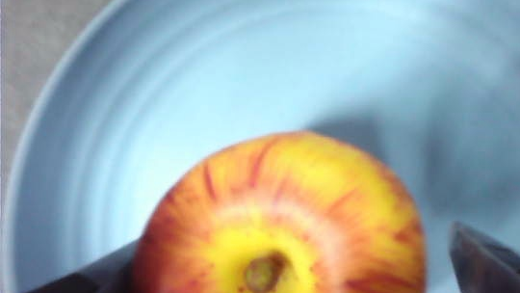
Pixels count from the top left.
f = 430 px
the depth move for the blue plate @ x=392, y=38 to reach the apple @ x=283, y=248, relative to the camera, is closer
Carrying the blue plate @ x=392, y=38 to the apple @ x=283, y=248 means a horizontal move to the left in the frame.
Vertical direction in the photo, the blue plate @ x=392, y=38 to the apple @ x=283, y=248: down.
